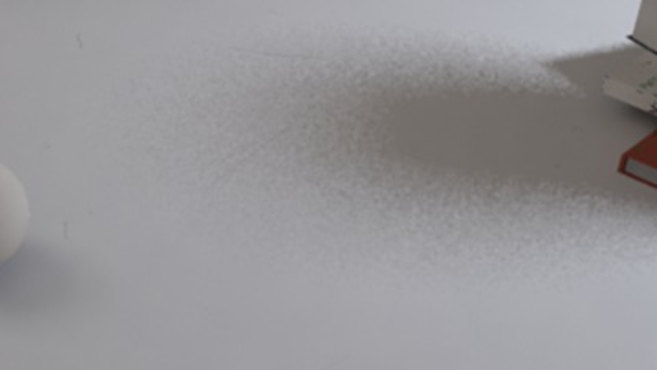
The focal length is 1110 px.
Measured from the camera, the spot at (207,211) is 44 centimetres away.
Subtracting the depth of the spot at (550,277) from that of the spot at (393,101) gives 10 centimetres.
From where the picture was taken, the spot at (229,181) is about 46 centimetres away.
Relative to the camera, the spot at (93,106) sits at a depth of 50 centimetres.
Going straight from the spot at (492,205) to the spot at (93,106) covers 18 centimetres.
